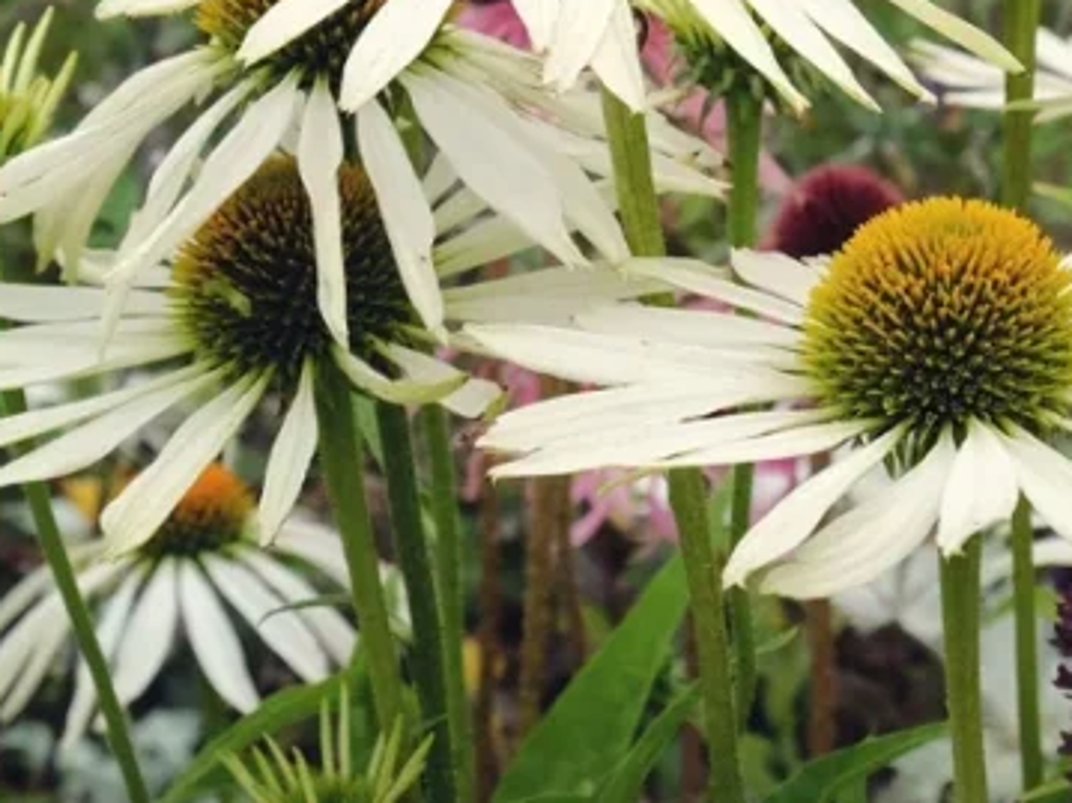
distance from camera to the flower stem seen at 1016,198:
49.5 cm
